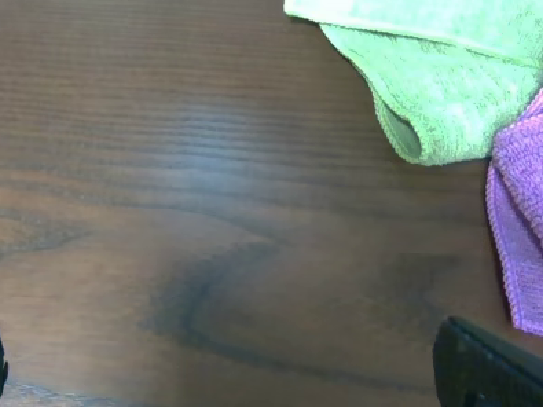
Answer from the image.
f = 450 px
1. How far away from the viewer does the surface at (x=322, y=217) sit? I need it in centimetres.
20.3
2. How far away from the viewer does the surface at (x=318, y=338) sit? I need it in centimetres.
18.1
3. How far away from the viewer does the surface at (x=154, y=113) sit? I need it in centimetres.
21.1
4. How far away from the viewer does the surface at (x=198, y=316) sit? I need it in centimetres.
17.6
